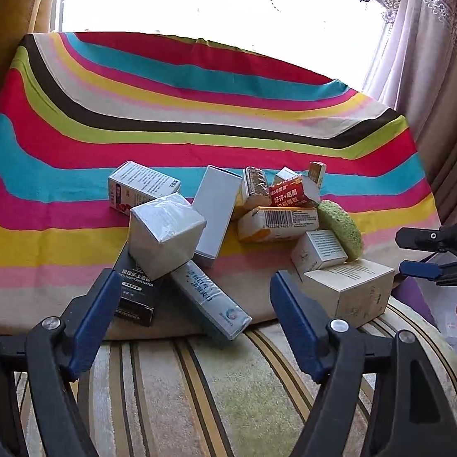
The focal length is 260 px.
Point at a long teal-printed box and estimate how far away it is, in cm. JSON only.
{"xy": [211, 299], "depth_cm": 17.8}
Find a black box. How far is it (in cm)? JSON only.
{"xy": [134, 291], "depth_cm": 16.5}
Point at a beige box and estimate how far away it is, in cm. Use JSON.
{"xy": [350, 291], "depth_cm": 17.3}
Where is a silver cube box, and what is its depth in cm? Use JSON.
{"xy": [165, 235], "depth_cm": 15.1}
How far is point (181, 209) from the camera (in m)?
0.171
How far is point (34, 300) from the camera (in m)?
0.174
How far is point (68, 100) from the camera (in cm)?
36.4
